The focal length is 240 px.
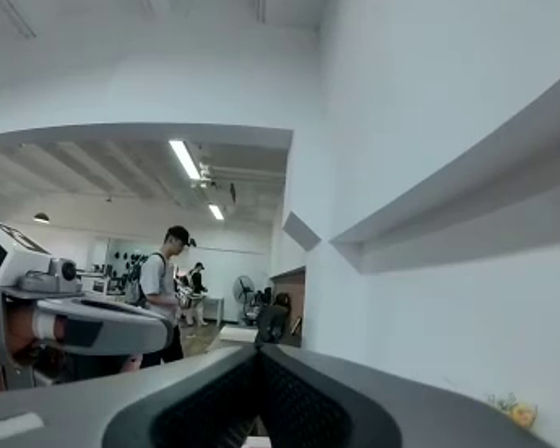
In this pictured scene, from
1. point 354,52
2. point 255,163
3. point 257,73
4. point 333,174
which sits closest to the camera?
point 354,52

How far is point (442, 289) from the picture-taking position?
57.2 centimetres

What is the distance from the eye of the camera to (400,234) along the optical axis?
81.2cm

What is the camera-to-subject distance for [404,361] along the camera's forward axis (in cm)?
67.7

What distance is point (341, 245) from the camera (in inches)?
45.18

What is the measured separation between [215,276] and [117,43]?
4.614 meters

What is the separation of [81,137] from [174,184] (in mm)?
4079

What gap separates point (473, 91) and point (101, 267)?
260.77 inches

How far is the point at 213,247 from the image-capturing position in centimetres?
539.8

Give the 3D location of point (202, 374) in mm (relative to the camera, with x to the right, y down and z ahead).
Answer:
(-30, 59, 84)

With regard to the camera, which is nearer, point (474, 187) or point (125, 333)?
point (125, 333)

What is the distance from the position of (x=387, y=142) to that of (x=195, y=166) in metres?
3.340

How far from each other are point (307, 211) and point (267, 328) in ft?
1.912

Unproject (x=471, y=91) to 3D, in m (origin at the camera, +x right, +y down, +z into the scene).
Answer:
(0.309, -0.212, 0.315)

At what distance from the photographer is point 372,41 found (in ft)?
2.293

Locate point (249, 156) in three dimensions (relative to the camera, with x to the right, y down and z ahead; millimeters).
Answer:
(-476, -1055, 3743)

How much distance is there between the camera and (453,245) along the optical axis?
55.0 cm

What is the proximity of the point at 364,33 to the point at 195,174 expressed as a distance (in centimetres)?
343.6

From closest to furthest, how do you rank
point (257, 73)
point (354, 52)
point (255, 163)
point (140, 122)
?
point (354, 52) < point (140, 122) < point (257, 73) < point (255, 163)

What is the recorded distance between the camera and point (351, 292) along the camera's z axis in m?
1.094

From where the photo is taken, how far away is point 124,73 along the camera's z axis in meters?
1.441

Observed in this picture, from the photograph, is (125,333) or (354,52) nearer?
(125,333)
